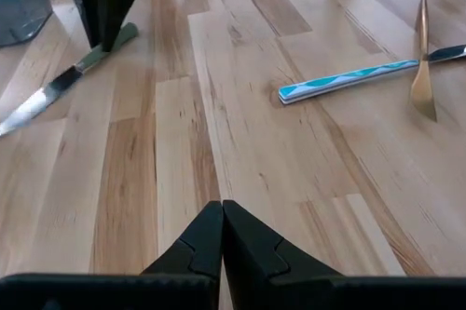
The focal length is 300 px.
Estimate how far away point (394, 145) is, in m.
0.20
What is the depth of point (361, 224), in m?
0.17
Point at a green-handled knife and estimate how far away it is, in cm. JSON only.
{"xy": [55, 89], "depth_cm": 32.0}
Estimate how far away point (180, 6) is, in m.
0.41
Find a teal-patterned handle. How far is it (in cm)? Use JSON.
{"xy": [293, 93], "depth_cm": 24.3}
